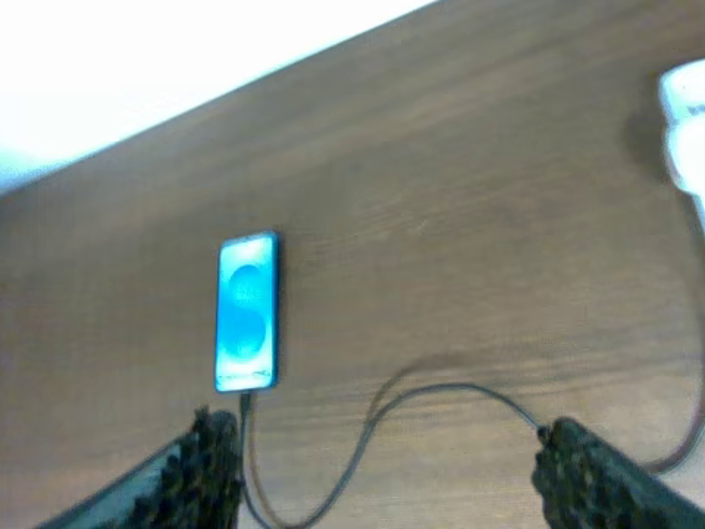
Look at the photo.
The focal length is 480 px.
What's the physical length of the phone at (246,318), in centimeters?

approximately 16.1 centimeters

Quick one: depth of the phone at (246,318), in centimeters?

approximately 49.1 centimeters

